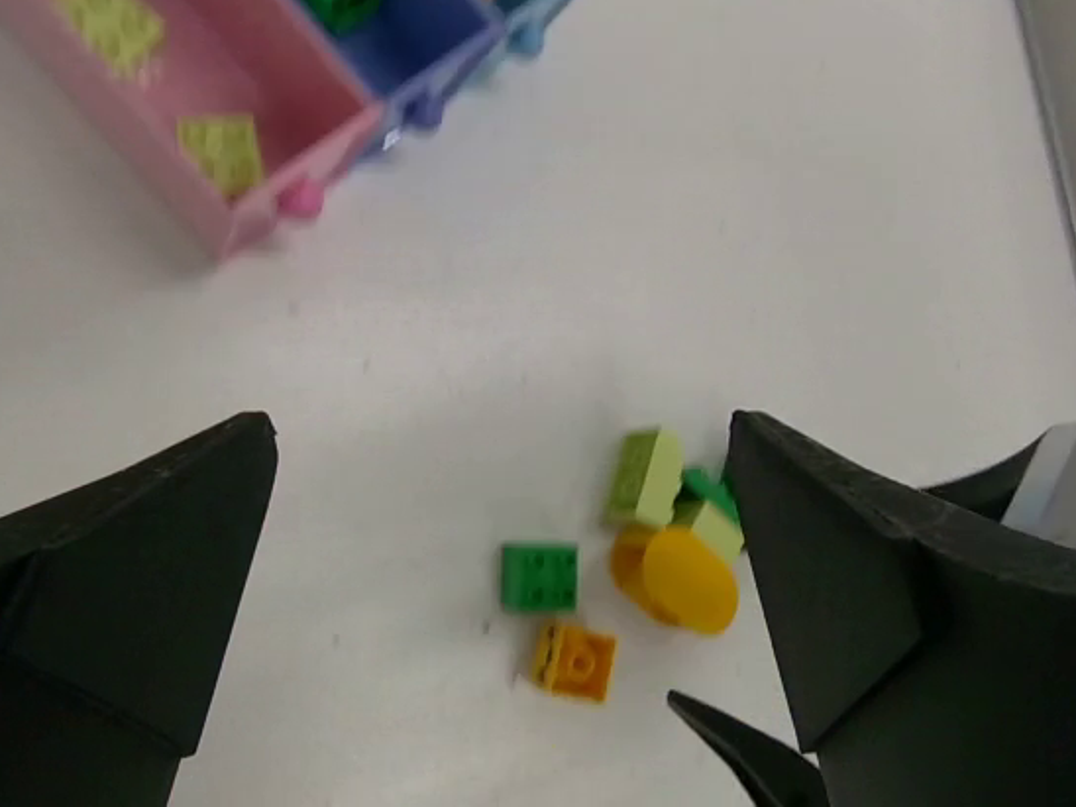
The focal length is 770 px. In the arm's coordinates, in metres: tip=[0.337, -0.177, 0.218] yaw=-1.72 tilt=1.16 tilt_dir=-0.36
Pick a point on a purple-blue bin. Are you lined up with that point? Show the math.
Purple-blue bin: pixel (434, 26)
Going straight down, the gripper lands at: (298, 482)
Offset right in the picture ≈ 0.042 m
Offset up in the picture ≈ 0.211 m
Picture right, in the arm's axes = (cos(yaw), sin(yaw)) = (cos(-1.72), sin(-1.72)) = (-0.149, -0.989)
Picture up, in the arm's axes = (-sin(yaw), cos(yaw)) = (0.989, -0.149)
Move = offset right × picture right + offset up × picture up = 0.042 × (-0.149, -0.989) + 0.211 × (0.989, -0.149) = (0.202, -0.073) m
New position = tip + move = (0.337, -0.177) + (0.202, -0.073) = (0.539, -0.250) m
Distance to move = √(0.202² + (-0.073)²) = 0.215 m
Lined up (within 0.02 m)? 0.215 ≥ 0.02, so no
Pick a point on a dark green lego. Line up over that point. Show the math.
Dark green lego: pixel (540, 570)
Going straight down, the gripper lands at: (298, 482)
Offset right in the picture ≈ 0.108 m
Offset up in the picture ≈ -0.039 m
Picture right, in the arm's axes = (cos(yaw), sin(yaw)) = (cos(-1.72), sin(-1.72)) = (-0.149, -0.989)
Picture up, in the arm's axes = (-sin(yaw), cos(yaw)) = (0.989, -0.149)
Move = offset right × picture right + offset up × picture up = 0.108 × (-0.149, -0.989) + (-0.039) × (0.989, -0.149) = (-0.055, -0.101) m
New position = tip + move = (0.337, -0.177) + (-0.055, -0.101) = (0.282, -0.278) m
Distance to move = √((-0.055)² + (-0.101)²) = 0.115 m
Lined up before moving (within 0.02 m)? 0.115 ≥ 0.02, so no
